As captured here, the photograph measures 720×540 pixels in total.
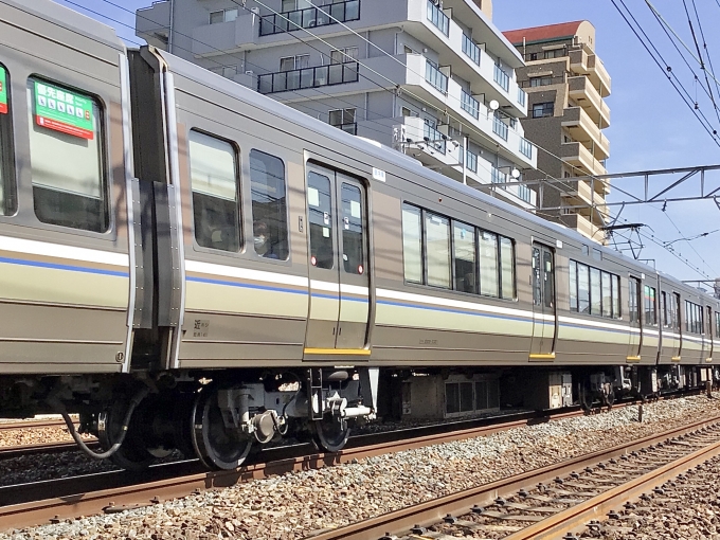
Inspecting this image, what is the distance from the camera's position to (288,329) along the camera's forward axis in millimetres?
7551

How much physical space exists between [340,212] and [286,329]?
1.48 meters

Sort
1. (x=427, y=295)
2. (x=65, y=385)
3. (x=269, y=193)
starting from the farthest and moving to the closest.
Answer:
(x=427, y=295)
(x=269, y=193)
(x=65, y=385)

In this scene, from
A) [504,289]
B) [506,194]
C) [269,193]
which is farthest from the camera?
[506,194]

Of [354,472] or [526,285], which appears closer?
[354,472]

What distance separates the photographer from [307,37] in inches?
1390

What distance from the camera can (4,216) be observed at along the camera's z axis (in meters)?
5.08

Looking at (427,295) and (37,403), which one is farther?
(427,295)

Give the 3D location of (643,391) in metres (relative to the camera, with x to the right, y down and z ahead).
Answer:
(7.11, 3.04, 21.64)

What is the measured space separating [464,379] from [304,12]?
26506 mm

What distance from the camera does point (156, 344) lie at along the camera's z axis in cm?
628

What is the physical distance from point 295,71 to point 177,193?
98.9ft

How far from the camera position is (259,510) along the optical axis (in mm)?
6363

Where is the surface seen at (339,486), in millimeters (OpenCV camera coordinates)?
(-178, 1872, 7453)

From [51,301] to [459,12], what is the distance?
3504 centimetres

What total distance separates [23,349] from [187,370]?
1870 mm

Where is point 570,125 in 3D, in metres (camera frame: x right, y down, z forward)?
(13.87, -9.54, 56.91)

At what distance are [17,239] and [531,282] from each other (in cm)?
913

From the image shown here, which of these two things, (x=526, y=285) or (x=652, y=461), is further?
(x=526, y=285)

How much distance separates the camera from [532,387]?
1480 centimetres

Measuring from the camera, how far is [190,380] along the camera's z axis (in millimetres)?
7133

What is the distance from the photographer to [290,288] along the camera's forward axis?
754 cm

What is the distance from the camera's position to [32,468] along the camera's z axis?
8203 mm
